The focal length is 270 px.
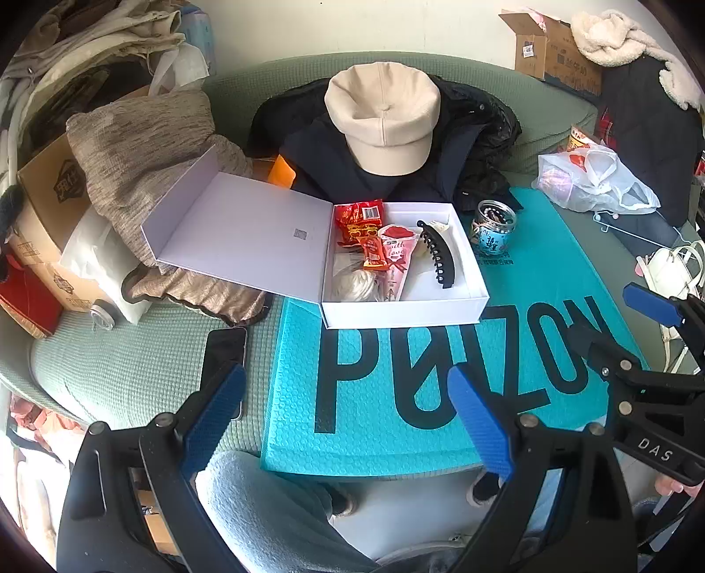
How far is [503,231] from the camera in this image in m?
0.45

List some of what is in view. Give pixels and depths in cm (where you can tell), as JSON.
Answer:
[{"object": "beige cap", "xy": [384, 119], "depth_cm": 39.1}, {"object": "dark jacket", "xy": [480, 146]}, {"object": "pink wrapped packet", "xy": [397, 260], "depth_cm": 46.9}, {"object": "phone", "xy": [224, 345], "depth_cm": 41.4}, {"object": "open white gift box", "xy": [406, 309], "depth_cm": 38.0}, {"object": "brown knit cushion", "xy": [146, 146], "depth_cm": 31.9}]

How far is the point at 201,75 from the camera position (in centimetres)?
45.1

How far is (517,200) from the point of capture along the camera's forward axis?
24.23 inches

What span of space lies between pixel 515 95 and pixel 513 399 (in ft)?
2.84

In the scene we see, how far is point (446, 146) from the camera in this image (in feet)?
1.57

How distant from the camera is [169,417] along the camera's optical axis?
0.07 metres

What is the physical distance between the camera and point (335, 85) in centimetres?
44.1

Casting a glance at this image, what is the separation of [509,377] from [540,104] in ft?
2.87

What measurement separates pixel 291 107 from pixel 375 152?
0.31 meters

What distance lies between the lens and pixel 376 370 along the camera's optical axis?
377 millimetres

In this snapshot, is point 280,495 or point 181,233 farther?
point 181,233

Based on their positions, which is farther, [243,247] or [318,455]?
[243,247]

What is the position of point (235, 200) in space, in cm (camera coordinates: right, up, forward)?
(-19.7, 14.9, 43.5)

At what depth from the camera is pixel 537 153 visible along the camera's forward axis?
726mm

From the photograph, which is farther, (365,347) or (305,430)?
(365,347)

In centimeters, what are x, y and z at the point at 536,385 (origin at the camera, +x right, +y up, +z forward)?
(29.3, -15.6, 32.7)

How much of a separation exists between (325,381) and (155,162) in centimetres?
46.0
